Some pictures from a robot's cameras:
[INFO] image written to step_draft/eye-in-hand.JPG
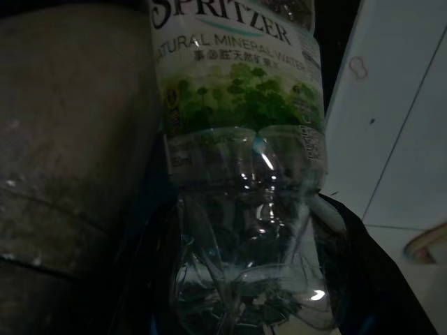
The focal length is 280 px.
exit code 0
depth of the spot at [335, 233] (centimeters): 8
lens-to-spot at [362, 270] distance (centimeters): 7
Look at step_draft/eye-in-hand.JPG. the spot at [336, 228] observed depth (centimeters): 8
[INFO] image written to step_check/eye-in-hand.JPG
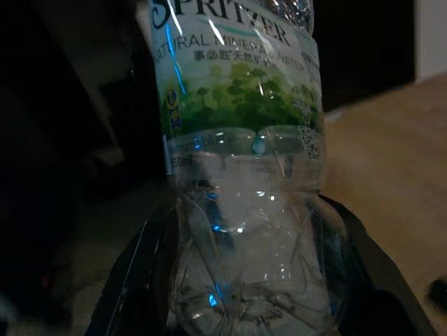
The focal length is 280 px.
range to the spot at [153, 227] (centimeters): 8
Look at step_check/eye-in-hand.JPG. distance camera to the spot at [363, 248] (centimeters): 8
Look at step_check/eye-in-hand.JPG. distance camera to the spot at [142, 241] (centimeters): 7
